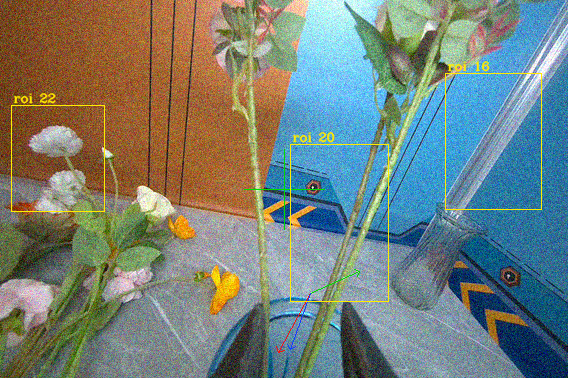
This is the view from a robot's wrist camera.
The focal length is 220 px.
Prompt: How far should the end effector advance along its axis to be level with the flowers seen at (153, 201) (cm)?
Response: 29.9cm

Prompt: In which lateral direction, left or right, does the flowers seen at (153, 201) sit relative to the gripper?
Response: left

